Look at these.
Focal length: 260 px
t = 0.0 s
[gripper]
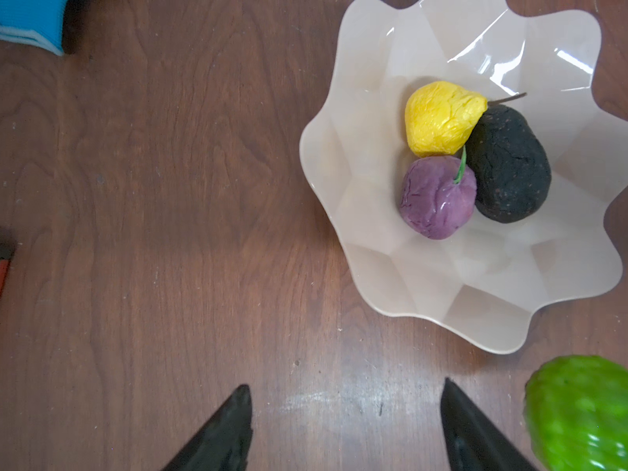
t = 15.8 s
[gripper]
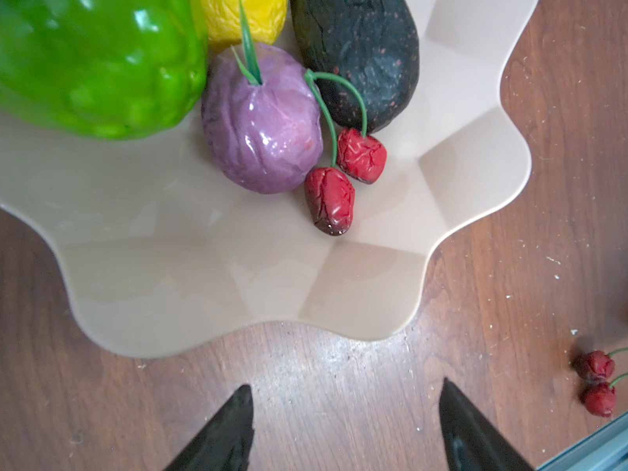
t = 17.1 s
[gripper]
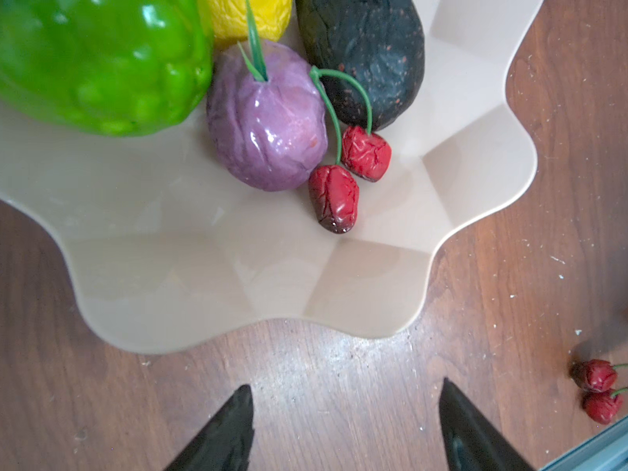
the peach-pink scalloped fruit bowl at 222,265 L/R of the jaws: Left.
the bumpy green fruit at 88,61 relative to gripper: 6.9 centimetres to the left; 9.6 centimetres up; 2.4 centimetres forward.
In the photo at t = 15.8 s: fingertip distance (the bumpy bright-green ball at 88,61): 12.1 centimetres.
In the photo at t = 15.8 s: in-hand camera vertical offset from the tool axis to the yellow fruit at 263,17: 11.9 centimetres up.
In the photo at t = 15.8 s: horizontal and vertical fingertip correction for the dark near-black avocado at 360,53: 0.7 centimetres to the right; 10.5 centimetres up.
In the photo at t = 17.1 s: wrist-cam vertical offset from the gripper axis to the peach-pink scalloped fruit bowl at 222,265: 2.4 centimetres up.
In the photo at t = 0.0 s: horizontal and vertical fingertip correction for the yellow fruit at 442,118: 7.2 centimetres to the right; 7.6 centimetres up.
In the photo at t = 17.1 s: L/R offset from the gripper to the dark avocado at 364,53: 0.9 centimetres to the right.
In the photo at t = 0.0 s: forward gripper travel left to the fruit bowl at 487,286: 11.4 centimetres.
